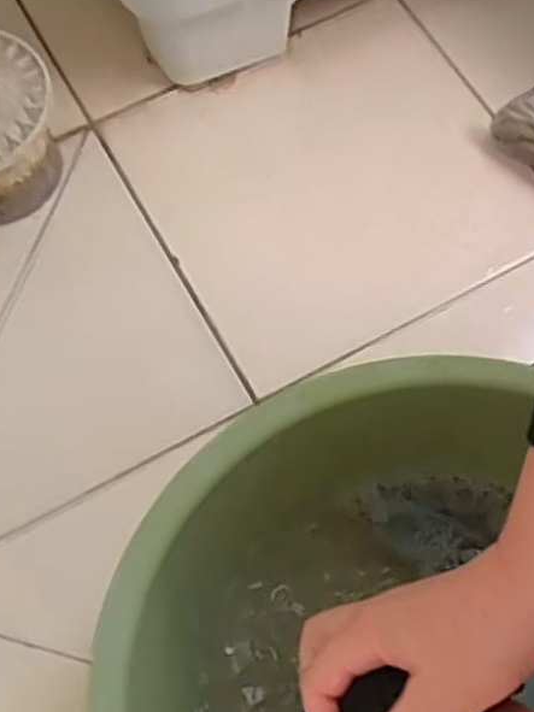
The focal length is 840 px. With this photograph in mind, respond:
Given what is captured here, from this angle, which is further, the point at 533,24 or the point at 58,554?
the point at 533,24

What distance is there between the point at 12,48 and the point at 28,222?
13.5 centimetres

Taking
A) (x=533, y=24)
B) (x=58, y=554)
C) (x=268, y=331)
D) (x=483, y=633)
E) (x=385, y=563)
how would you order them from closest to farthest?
1. (x=483, y=633)
2. (x=385, y=563)
3. (x=58, y=554)
4. (x=268, y=331)
5. (x=533, y=24)

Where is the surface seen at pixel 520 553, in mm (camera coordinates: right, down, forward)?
(102, 80, 326)

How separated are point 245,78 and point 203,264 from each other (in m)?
0.19

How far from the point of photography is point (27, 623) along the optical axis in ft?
1.91

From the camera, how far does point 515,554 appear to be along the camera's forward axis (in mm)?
328

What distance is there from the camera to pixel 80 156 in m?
0.75

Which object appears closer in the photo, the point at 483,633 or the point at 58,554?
the point at 483,633

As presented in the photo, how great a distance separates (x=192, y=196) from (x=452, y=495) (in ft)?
1.11

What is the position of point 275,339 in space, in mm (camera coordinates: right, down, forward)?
(8, -11, 665)

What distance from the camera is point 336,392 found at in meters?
0.49

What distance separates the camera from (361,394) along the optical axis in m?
0.48

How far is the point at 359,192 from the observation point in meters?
0.74

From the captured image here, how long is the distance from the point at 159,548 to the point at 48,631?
0.17m

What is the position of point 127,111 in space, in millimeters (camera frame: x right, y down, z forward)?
(-119, -209, 774)

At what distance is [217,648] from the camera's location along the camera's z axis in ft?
1.71

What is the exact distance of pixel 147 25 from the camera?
28.93 inches

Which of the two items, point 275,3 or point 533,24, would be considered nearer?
point 275,3

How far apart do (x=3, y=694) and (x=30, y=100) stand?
0.44 metres

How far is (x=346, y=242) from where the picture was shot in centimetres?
70.9

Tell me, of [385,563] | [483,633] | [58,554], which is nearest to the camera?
[483,633]

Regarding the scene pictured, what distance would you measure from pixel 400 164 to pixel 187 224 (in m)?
0.20
